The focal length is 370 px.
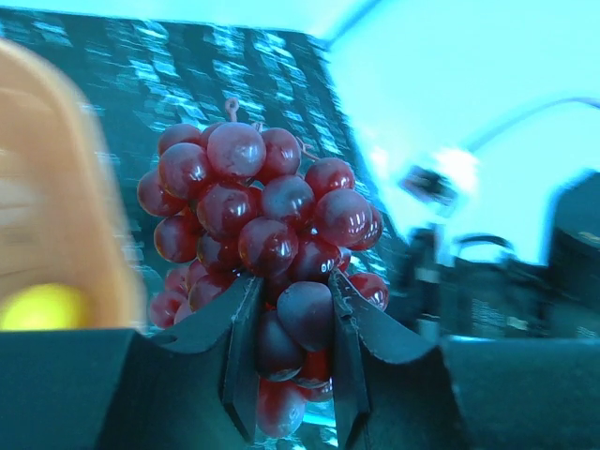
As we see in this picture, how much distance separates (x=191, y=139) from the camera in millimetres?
151

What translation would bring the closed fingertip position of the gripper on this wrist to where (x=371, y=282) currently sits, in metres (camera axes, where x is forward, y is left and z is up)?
(-0.003, -0.030, -0.002)

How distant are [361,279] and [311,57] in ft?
2.397

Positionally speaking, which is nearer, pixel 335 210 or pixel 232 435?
pixel 232 435

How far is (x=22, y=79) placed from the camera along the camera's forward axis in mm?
287

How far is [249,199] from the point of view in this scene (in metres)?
0.137

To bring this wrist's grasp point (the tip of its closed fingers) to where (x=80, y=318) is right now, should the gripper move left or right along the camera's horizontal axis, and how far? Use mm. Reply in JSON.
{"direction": "left", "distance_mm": 189}

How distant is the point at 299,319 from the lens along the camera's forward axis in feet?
0.373

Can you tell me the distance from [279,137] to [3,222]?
348 millimetres

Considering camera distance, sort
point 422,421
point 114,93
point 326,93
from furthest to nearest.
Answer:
point 326,93 > point 114,93 > point 422,421

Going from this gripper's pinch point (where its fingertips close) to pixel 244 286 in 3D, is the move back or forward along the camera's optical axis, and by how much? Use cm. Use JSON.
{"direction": "back", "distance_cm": 3.4}

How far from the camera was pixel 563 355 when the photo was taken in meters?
0.033

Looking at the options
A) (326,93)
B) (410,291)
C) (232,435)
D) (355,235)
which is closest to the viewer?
(232,435)

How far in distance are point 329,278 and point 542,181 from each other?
0.688 meters

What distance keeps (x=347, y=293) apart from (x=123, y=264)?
0.731 feet

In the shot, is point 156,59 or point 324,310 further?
point 156,59

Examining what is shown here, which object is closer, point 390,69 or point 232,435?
point 232,435

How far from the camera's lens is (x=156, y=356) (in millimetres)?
40

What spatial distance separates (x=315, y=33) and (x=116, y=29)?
0.450m

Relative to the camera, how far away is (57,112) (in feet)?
0.926

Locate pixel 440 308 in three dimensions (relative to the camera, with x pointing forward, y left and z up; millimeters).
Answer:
(247, -94, -55)

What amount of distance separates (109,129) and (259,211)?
0.408 metres

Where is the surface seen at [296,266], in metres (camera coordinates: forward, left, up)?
(0.134, 0.002, -0.014)

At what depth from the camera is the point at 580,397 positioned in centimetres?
3.0

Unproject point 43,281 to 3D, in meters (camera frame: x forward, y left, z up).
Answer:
(0.355, 0.254, -0.052)

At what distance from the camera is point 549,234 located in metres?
0.193

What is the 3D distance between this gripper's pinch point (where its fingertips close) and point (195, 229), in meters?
0.046
